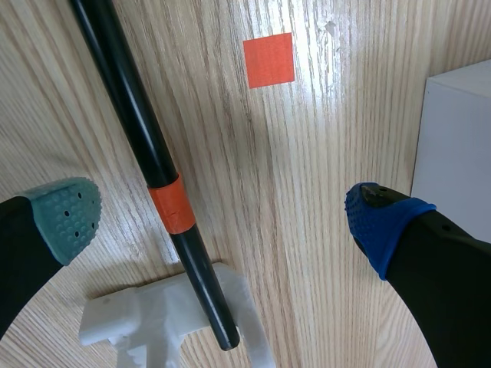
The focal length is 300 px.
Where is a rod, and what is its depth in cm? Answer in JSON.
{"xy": [131, 115], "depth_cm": 9.9}
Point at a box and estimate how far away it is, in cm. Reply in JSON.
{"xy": [456, 130], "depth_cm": 13.1}
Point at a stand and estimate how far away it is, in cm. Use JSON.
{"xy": [146, 323], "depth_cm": 14.7}
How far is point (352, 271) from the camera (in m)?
0.216
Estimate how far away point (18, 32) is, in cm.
9.7
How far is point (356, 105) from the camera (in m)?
0.144
